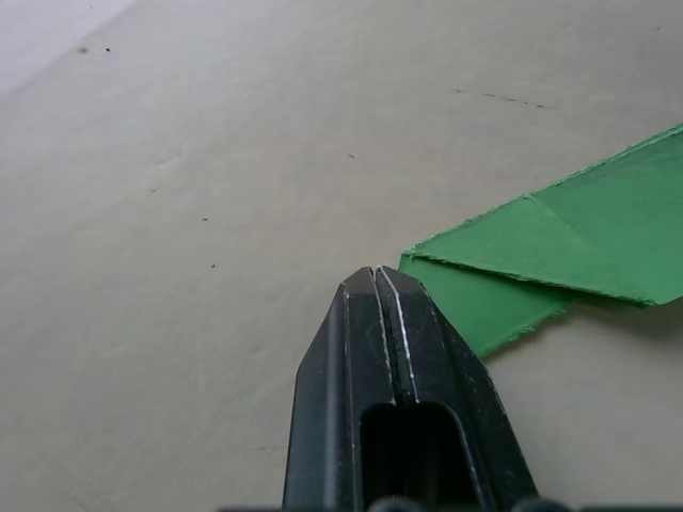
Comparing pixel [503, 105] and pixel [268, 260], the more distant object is pixel [503, 105].
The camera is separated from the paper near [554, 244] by 110 millimetres.
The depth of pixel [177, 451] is 86 millimetres.
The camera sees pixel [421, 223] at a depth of 118 millimetres.
